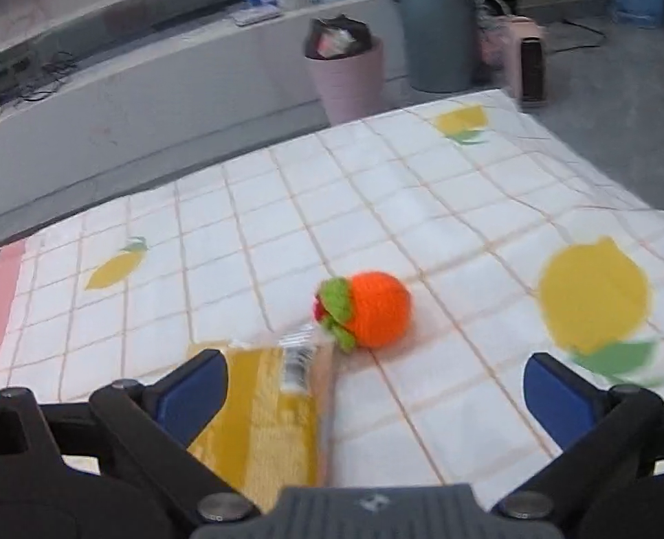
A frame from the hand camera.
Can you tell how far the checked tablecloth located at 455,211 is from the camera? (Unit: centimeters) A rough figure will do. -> Around 36 cm.
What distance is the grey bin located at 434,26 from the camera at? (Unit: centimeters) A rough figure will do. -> 137 cm, roughly.
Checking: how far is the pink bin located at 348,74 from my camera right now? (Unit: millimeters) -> 1239 mm, roughly.
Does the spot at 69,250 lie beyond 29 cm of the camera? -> Yes
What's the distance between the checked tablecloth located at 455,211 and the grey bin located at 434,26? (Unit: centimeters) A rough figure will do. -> About 124 cm apart.
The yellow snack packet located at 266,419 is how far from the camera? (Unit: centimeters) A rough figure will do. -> Around 23 cm.
